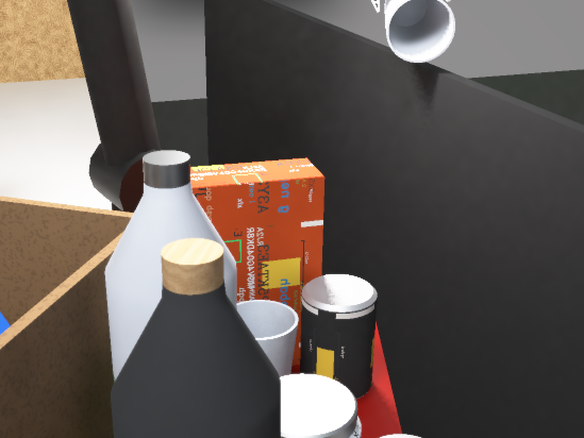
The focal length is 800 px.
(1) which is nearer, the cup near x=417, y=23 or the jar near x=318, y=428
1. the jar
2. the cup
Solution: 1
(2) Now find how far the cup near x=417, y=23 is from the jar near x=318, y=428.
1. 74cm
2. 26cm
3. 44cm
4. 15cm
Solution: 1
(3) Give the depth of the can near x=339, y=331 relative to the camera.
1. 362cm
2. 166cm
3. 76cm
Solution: 3
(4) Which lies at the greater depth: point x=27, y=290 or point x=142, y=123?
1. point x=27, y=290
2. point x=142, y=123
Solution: 2
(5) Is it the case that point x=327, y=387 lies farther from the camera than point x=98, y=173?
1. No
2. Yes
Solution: 1
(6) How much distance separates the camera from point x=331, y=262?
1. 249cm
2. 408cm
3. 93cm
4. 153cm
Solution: 4
